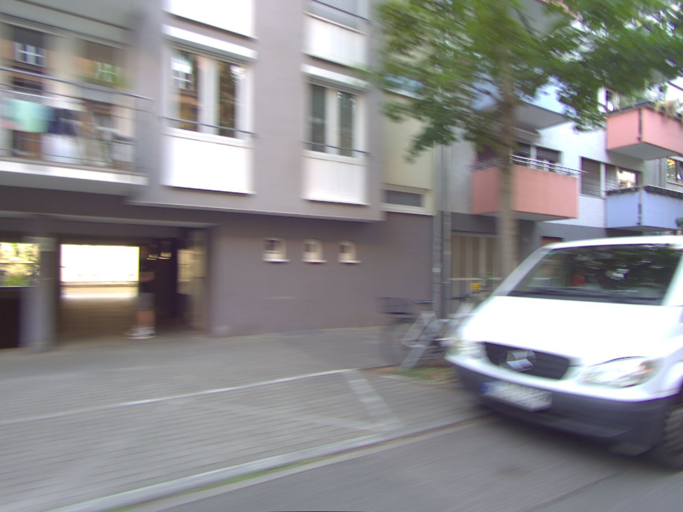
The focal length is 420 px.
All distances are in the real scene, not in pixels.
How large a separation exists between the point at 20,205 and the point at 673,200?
19522 millimetres

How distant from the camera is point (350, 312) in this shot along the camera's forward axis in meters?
9.45

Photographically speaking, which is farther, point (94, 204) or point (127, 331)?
point (127, 331)

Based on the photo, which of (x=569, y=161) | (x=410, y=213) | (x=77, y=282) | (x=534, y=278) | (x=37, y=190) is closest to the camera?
(x=534, y=278)

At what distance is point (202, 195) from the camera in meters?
7.15

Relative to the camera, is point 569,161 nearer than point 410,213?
No

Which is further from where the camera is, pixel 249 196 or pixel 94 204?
pixel 249 196

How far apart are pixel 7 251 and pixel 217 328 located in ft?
77.5

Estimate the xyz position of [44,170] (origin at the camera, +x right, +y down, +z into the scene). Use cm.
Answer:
(-390, -108, 532)

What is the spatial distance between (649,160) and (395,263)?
1389 cm

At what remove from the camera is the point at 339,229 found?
9.29 m

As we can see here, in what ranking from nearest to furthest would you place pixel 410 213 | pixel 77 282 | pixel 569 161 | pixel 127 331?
1. pixel 127 331
2. pixel 410 213
3. pixel 569 161
4. pixel 77 282

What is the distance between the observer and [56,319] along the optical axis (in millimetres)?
9355

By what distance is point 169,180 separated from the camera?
6.83 meters

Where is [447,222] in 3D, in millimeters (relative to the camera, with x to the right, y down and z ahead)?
(2775, -861, 11235)

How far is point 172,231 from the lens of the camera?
37.9 ft

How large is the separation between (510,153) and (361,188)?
10.5 feet

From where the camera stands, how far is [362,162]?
9054 millimetres

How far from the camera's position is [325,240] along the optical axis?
359 inches

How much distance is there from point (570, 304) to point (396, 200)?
6.92m

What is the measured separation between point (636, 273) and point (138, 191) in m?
6.90

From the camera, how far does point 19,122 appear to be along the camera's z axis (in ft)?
18.2

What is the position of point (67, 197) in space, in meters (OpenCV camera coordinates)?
(-4.37, -0.90, 6.48)
